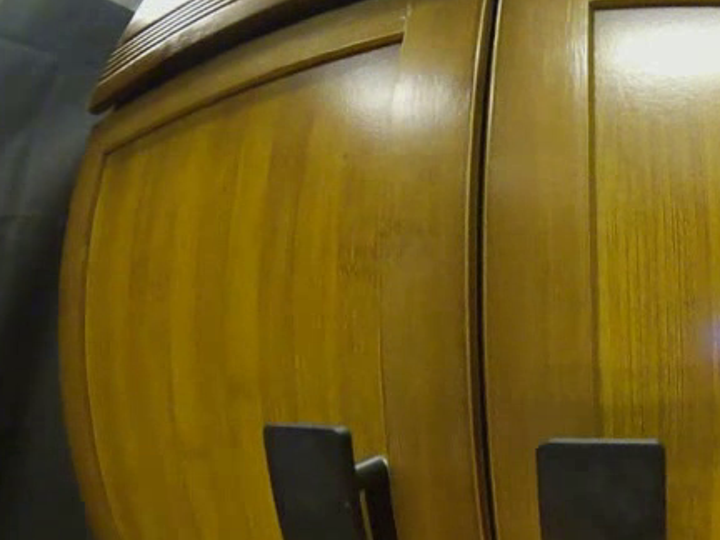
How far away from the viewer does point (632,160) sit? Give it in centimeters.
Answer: 14.0
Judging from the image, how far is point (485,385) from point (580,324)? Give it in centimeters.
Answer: 3.7
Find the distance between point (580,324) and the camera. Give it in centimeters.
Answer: 14.2
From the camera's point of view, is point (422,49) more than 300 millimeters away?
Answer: No.
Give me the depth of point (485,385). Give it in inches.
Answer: 6.2
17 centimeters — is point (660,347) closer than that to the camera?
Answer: Yes.
